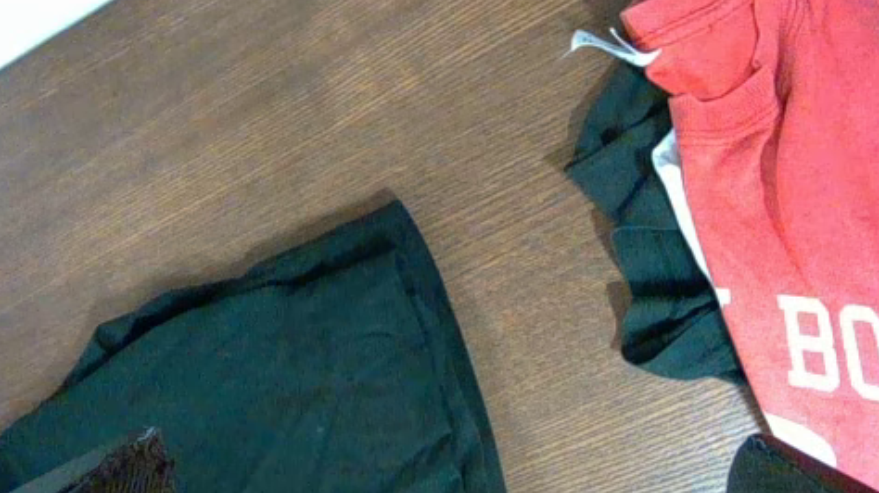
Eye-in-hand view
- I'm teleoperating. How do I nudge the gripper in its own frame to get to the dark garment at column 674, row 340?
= right by 10.6 cm, down by 9.0 cm and forward by 17.1 cm
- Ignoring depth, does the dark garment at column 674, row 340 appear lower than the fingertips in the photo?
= no
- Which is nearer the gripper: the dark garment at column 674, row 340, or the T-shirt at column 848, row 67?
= dark garment
